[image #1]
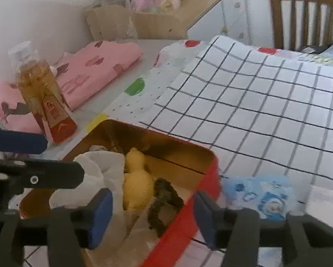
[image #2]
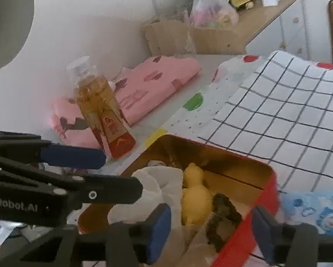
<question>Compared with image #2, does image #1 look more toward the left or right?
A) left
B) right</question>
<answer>B) right</answer>
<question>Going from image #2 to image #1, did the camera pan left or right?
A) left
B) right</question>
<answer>B) right</answer>
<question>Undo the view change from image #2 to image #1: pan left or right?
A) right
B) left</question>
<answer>B) left</answer>
